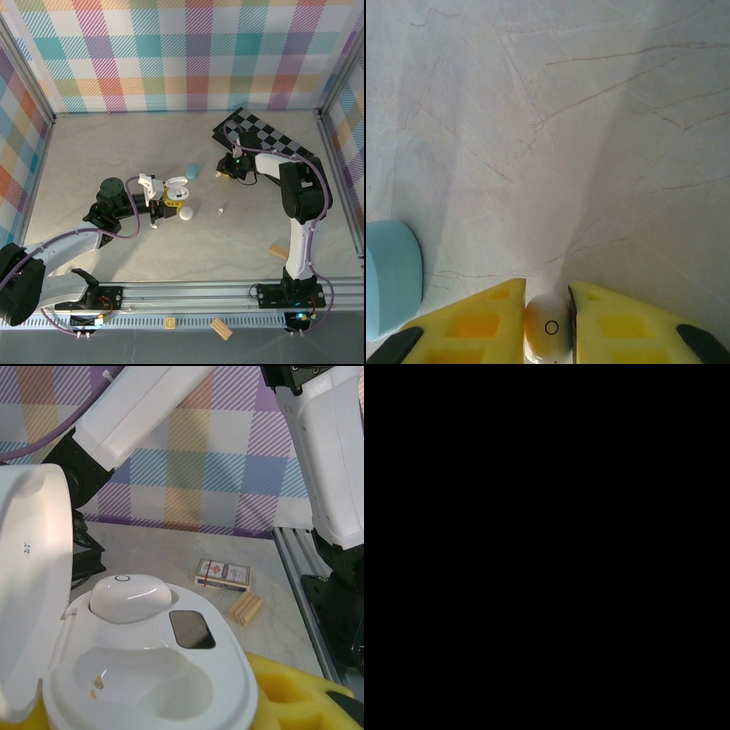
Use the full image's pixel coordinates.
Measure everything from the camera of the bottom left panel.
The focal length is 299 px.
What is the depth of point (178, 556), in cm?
58.7
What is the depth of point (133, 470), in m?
0.72
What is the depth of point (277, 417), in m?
0.61
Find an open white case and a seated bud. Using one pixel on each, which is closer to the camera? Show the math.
Open white case: pixel (157, 668), depth ≈ 5.6 cm
Seated bud: pixel (130, 596), depth ≈ 7.9 cm
Depths: 5.6 < 7.9
Closer to the camera: open white case
